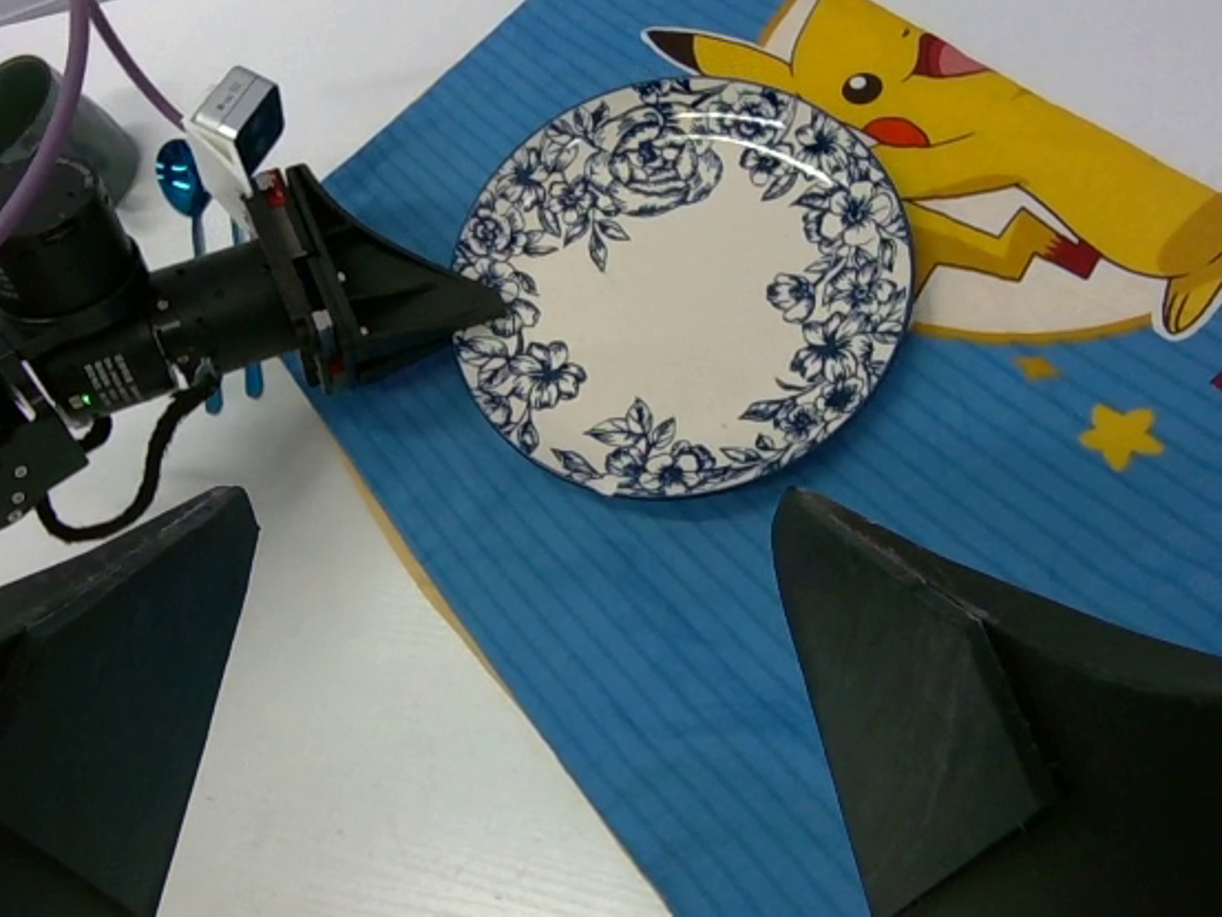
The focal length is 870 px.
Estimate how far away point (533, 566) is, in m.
0.407
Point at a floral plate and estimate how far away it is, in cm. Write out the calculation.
Pixel: (694, 248)
Endpoints: (501, 291), (911, 281)
Span in the image = √((911 − 501)² + (291 − 281)²) = 410 px
Physical span ≈ 19.4 cm
Depth = focal length × physical span / span in the image = 870 × 19.4 / 410 = 41.2 cm
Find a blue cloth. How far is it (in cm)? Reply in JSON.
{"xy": [626, 617], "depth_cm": 38.3}
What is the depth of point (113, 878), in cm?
9.9
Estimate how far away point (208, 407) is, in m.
0.529
